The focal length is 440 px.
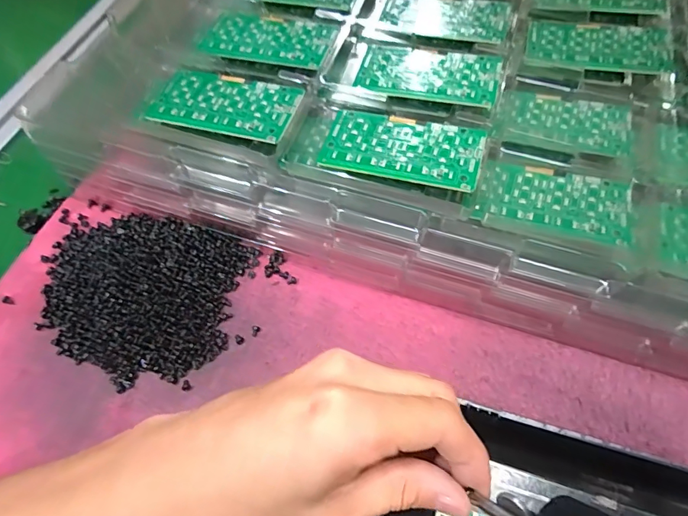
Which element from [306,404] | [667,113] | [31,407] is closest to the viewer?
[306,404]

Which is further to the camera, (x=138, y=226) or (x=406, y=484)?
(x=138, y=226)

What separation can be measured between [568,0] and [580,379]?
0.948 feet

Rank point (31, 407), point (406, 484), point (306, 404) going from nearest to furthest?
point (306, 404), point (406, 484), point (31, 407)

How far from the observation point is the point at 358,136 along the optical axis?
0.273 m

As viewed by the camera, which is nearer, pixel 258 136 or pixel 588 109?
pixel 258 136

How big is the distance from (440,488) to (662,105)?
288mm

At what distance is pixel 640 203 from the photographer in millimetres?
265

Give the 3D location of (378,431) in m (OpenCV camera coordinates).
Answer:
(0.012, 0.058, 0.147)

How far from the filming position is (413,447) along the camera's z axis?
156 millimetres

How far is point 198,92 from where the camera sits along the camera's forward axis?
28.9 centimetres

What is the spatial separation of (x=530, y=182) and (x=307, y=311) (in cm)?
16.3

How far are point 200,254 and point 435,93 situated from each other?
0.189 m

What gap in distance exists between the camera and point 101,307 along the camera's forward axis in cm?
27.5

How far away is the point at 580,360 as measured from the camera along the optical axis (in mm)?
272

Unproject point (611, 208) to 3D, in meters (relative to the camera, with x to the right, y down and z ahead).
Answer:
(0.158, -0.029, 0.257)

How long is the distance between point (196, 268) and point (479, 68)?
232 millimetres

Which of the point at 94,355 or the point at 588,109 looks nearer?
the point at 94,355

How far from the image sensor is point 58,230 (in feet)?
1.027

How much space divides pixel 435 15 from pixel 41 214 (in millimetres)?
329

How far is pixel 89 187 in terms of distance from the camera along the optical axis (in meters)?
0.332

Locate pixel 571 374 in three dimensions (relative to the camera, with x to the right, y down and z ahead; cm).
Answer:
(14.0, 7.2, 26.8)

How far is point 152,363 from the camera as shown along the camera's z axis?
26.7cm
